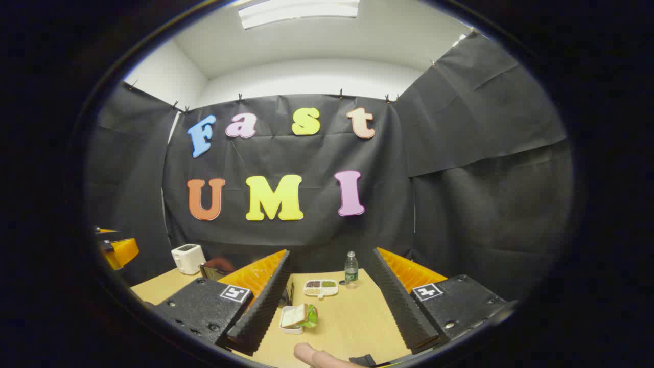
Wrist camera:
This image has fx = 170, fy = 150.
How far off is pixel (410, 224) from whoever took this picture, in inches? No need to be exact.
40in
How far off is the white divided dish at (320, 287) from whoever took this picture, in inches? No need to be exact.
25in
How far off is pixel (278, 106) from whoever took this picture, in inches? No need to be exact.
42in
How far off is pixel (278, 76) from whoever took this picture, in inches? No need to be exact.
45in
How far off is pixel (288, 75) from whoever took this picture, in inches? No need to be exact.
46in
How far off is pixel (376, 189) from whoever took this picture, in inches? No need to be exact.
42in
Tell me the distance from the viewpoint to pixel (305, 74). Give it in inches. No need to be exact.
48in
